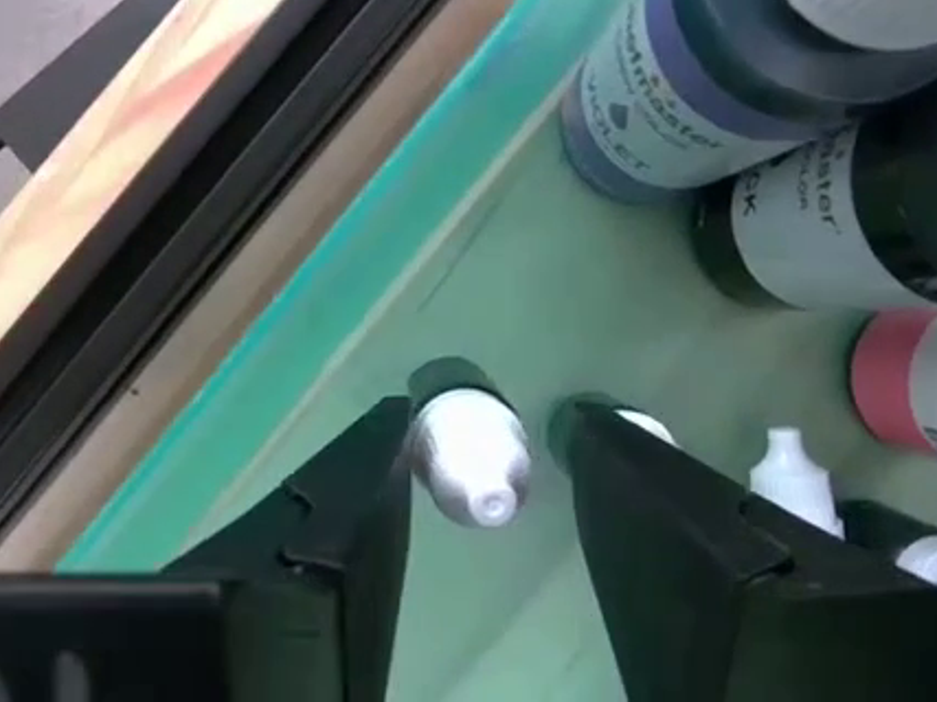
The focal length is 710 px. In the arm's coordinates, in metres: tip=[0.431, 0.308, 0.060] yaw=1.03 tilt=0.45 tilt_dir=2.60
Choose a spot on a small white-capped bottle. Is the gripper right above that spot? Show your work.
Small white-capped bottle: at (468, 457)
Going straight down, the gripper lands at: (505, 437)
Error right in the picture ≈ -0.006 m
Error up in the picture ≈ -0.001 m
Picture right, in the arm's axes = (cos(yaw), sin(yaw)) = (cos(1.03), sin(1.03)) = (0.515, 0.857)
Picture up, in the arm's axes = (-sin(yaw), cos(yaw)) = (-0.857, 0.515)
Move = error right · picture right + error up · picture up = -0.006 · (0.515, 0.857) + (-0.001) · (-0.857, 0.515) = (-0.002, -0.006) m
Target = tip + move = (0.431, 0.308) + (-0.002, -0.006) = (0.429, 0.302) m
Length of the move = √((-0.002)² + (-0.006)²) = 0.006 m
Lined up (within 0.02 m)? 0.006 < 0.02, so yes
